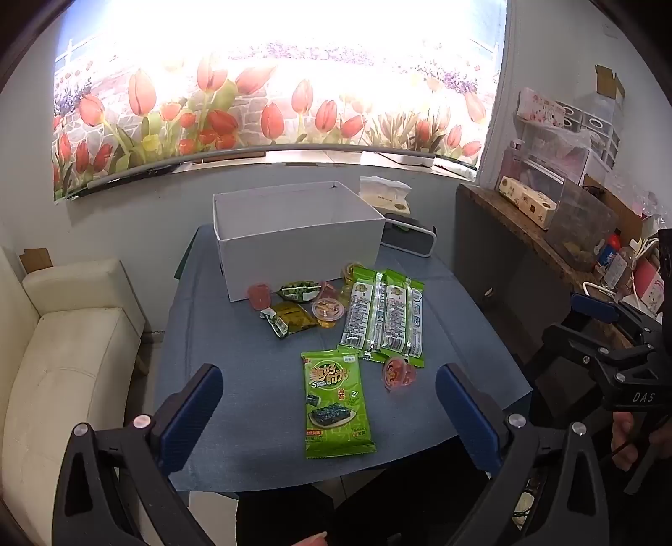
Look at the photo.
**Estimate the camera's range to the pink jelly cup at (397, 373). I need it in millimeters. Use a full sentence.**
From the viewpoint of this photo, the pink jelly cup at (397, 373) is 318 millimetres away.

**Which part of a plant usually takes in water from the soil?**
The roots

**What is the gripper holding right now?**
Nothing

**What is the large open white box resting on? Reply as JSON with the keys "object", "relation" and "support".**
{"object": "large open white box", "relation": "on", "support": "table with a blue-grey cloth"}

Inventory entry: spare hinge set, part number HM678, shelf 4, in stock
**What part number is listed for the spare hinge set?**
The part number for the spare hinge set is HM678.

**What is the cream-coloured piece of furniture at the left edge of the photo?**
A sofa

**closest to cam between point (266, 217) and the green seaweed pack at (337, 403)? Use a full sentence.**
Of point (266, 217) and the green seaweed pack at (337, 403), the shallower in depth is the green seaweed pack at (337, 403).

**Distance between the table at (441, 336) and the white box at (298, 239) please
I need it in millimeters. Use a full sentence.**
The 3D distance between the table at (441, 336) and the white box at (298, 239) comes to 283 millimetres.

